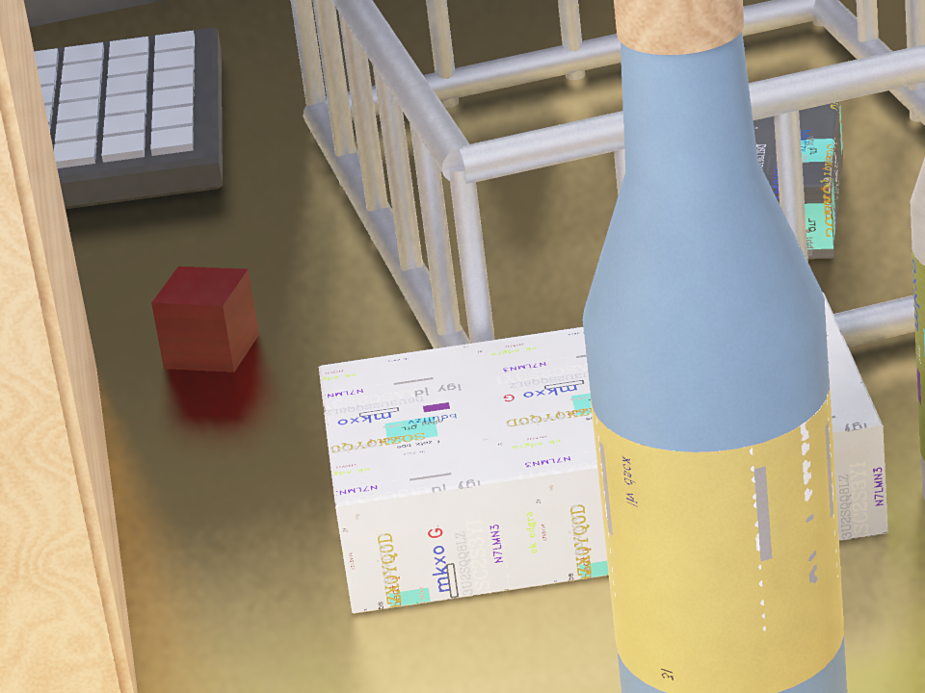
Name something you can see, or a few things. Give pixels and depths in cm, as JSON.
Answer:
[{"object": "cube", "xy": [205, 319], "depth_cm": 100.9}]

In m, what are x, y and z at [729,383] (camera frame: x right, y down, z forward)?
(0.064, 0.009, 0.713)

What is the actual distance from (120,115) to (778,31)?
0.884 ft

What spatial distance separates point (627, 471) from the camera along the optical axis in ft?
2.416

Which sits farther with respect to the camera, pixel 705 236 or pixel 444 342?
pixel 444 342

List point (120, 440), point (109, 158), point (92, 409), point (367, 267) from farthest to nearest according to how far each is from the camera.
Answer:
point (109, 158) > point (367, 267) > point (120, 440) > point (92, 409)

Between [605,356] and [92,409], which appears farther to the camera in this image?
[92,409]

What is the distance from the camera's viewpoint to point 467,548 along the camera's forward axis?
0.874m

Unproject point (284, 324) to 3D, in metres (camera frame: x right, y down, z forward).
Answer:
(-0.062, -0.008, 1.043)

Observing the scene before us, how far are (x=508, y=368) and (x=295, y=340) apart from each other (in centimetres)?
13.4

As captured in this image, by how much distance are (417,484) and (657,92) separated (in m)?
0.209

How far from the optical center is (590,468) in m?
0.866

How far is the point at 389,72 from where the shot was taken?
97.3 centimetres

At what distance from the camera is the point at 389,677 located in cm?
85.3

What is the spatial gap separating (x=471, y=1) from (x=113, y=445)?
364 mm

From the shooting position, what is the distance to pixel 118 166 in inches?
44.81

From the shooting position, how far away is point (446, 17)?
1168 mm

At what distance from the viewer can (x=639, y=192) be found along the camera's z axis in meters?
0.710
